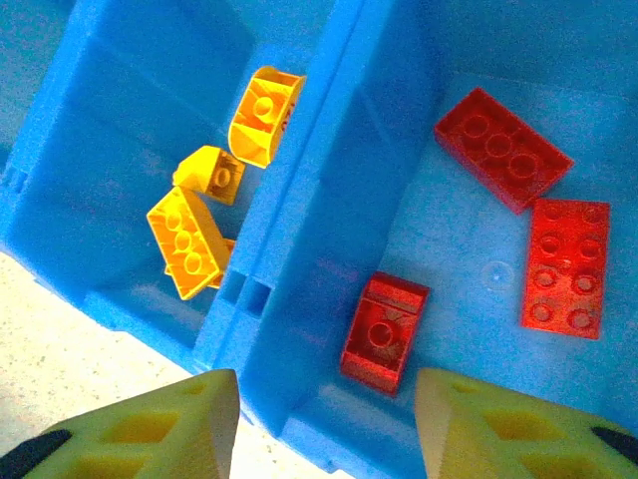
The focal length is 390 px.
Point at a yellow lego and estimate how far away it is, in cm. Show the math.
Pixel: (262, 115)
Edges: (243, 161), (280, 71)
Size in pixels = √((280 - 243)² + (161 - 71)²) = 97 px
Physical size ≈ 6.3 cm
Distance = focal length × physical size / size in pixels = 390 × 6.3 / 97 = 25.3 cm
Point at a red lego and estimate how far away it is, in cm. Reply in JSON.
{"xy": [508, 157], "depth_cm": 20.1}
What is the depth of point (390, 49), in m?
0.149
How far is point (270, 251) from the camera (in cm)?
13.8
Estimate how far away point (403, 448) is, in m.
0.182
